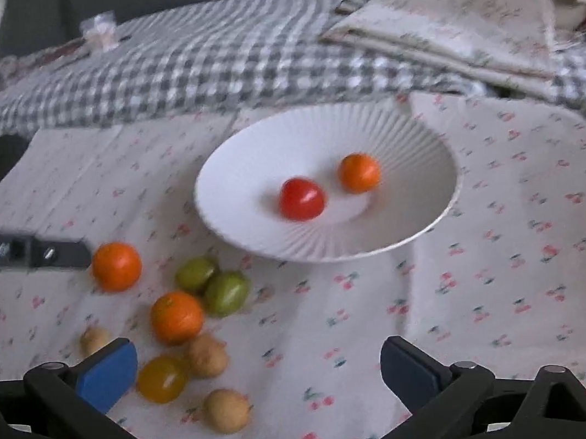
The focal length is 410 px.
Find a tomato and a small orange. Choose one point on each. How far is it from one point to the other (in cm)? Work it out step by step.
Tomato: pixel (303, 199), depth: about 31.5 cm
Small orange: pixel (116, 266), depth: about 31.0 cm
Offset across the image: about 15.5 cm
Depth offset = 31.5 - 31.0 = 0.5 cm
Total distance = sqrt(offset across the image^2 + depth offset^2) = sqrt(15.5^2 + 0.5^2) = 15.5 cm
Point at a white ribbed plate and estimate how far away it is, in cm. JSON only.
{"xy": [238, 184], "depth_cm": 35.2}
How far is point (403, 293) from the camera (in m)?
0.27
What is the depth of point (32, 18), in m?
1.06
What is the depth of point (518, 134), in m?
0.35
